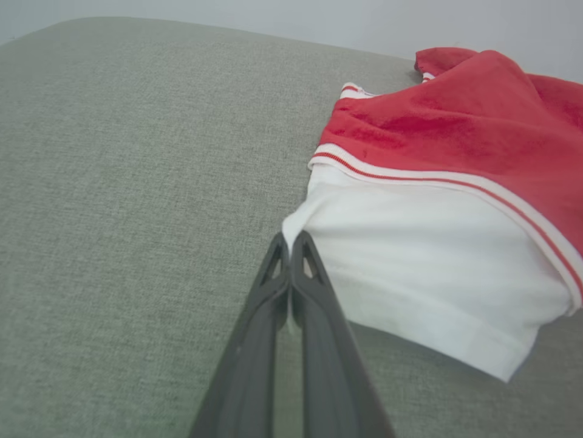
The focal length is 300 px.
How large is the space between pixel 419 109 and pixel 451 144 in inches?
1.23

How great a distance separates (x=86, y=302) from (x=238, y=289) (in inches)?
2.52

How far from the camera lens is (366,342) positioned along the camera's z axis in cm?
12.5

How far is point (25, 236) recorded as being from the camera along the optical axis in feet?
0.434

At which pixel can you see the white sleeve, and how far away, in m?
[432,255], 0.135 m

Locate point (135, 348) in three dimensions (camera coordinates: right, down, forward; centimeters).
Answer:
(-6.2, 5.1, 11.3)

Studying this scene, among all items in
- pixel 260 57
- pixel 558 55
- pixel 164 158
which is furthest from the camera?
pixel 558 55

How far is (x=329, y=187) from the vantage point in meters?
0.161

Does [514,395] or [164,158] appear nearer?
[514,395]

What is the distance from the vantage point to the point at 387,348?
0.124 meters

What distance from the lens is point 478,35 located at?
0.514 metres

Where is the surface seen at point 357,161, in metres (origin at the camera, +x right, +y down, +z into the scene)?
(0.040, -0.035, 0.181)

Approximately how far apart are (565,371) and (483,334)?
0.051m

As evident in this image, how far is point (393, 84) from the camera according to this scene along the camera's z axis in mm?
277

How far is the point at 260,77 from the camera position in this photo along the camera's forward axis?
0.249 metres

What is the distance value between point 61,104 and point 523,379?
308 millimetres

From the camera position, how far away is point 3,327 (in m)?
0.110

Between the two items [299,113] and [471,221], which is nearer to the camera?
[471,221]
